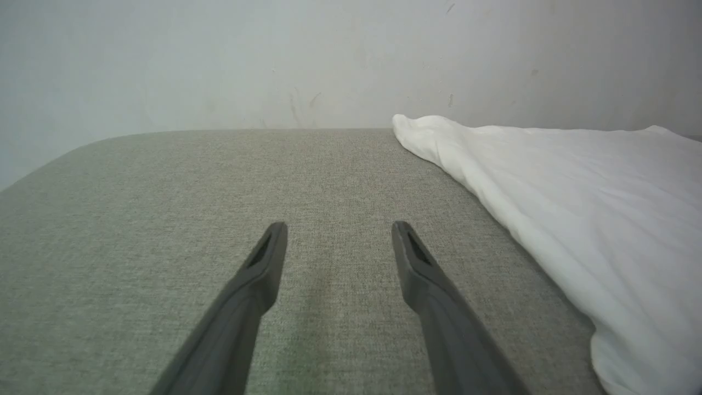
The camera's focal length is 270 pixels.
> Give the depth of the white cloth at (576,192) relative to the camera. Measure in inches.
7.2in
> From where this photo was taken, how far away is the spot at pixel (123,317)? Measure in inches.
4.8in
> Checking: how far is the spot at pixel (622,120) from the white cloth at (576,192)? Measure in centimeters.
45.3cm
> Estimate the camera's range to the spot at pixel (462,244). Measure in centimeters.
14.9cm
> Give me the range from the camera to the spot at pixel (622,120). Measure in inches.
18.3in
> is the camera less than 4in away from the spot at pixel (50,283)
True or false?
false
